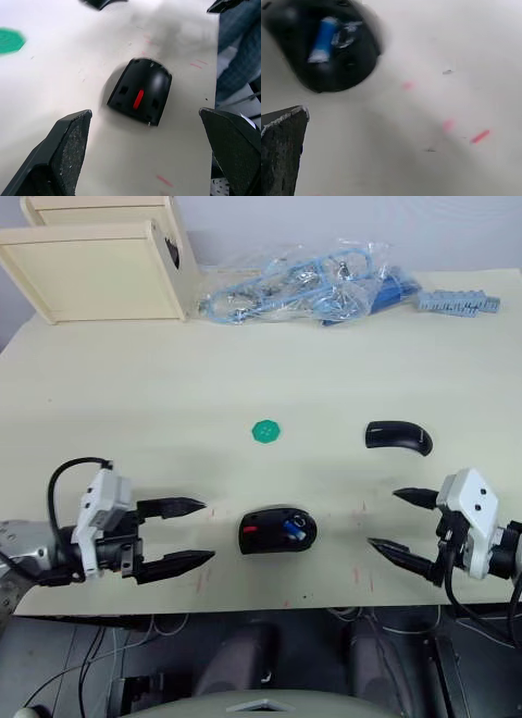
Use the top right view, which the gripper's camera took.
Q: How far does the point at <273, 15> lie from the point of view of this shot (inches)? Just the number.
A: 9
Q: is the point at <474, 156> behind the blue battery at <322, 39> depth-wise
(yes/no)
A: no
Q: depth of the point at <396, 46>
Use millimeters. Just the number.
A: 222
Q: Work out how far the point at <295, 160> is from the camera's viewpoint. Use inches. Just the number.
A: 4
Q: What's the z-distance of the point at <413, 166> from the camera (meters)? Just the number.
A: 0.17
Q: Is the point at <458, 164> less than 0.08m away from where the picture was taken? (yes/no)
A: no
